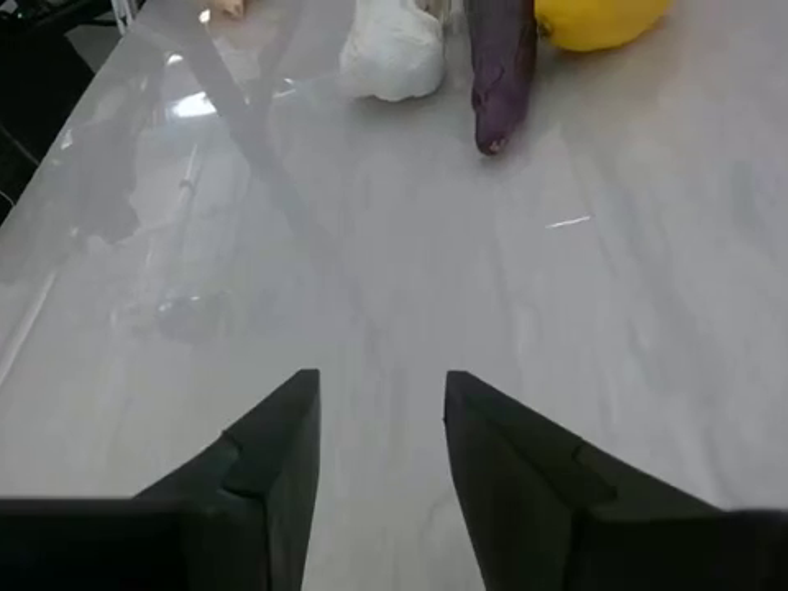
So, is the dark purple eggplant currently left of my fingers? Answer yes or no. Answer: No.
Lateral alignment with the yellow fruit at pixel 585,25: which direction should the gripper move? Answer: Right.
